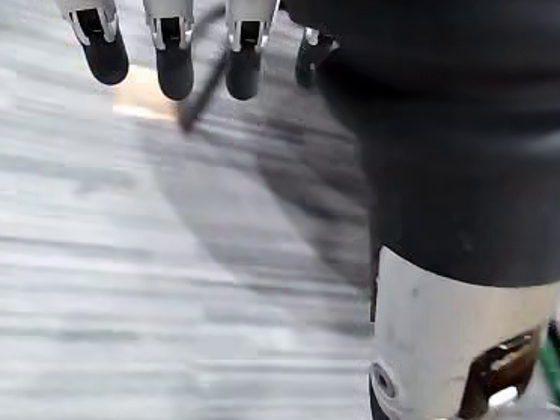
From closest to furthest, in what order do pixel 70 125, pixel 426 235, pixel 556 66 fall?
pixel 556 66 → pixel 426 235 → pixel 70 125

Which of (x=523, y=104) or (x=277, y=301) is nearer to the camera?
(x=523, y=104)

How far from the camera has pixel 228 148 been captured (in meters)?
0.761

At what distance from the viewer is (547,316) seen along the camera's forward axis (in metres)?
0.088

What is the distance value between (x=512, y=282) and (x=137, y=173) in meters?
0.633

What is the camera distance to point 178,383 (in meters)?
0.569

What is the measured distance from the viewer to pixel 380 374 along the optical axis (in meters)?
0.106

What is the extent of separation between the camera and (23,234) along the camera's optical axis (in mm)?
544

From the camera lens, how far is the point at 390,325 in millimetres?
93

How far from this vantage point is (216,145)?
74.9cm

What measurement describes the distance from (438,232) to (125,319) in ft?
1.836

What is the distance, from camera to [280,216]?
2.491 feet

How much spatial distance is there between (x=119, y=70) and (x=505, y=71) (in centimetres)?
15.3

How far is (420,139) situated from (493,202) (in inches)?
0.51

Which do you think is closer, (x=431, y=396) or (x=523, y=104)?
(x=523, y=104)

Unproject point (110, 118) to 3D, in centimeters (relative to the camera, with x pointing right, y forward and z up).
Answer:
(-26.0, 66.9, 14.2)

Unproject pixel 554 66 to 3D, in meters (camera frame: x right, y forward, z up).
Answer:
(0.028, 0.051, 0.015)

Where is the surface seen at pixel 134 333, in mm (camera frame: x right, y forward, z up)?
(-187, 566, -159)

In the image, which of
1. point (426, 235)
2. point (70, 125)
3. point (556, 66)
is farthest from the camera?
point (70, 125)

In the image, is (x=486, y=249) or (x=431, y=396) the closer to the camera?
(x=486, y=249)

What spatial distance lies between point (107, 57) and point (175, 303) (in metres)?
0.489

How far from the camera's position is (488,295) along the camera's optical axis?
0.077 meters

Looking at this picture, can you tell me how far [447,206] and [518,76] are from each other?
0.021 metres
